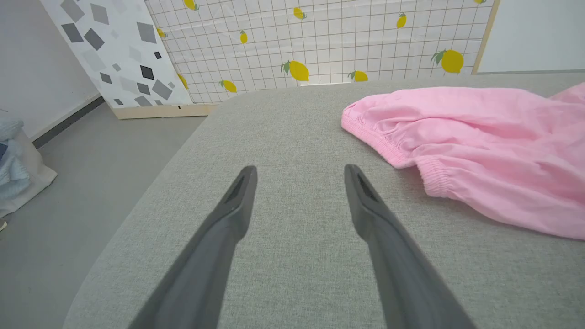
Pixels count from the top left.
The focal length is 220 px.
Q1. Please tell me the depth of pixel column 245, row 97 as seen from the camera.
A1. 48.1 centimeters

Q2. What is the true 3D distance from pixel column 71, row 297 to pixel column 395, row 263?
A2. 89.4 centimeters

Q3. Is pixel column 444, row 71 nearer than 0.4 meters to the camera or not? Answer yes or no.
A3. no

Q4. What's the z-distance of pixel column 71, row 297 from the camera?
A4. 57.0 centimeters

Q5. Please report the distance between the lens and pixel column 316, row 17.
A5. 79.9 centimeters

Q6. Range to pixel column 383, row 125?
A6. 26.7 centimeters

